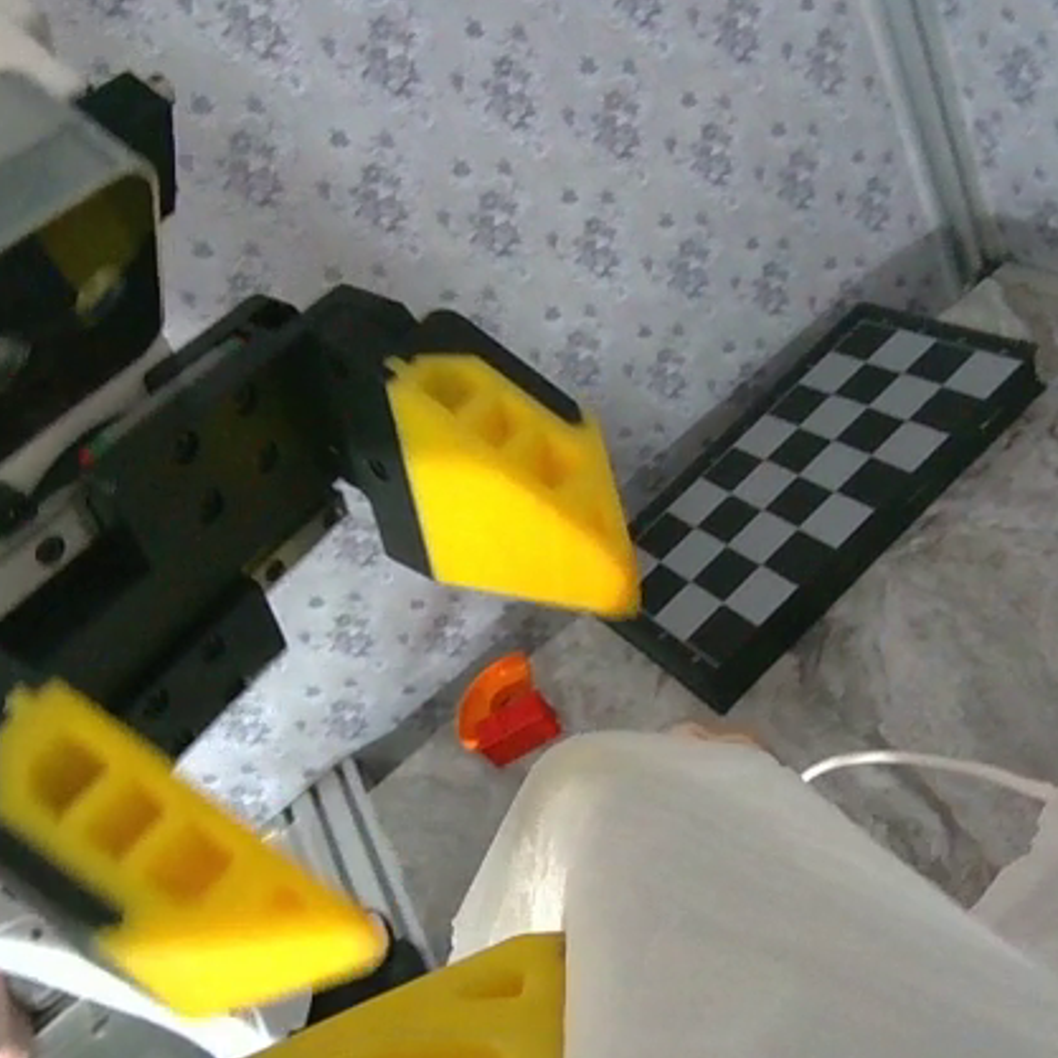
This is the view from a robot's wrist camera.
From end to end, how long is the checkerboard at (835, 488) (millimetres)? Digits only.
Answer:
359
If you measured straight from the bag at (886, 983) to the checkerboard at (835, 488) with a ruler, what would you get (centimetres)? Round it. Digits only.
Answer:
70
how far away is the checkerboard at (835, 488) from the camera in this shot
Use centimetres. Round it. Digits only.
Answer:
74
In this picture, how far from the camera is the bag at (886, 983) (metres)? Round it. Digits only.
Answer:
0.07
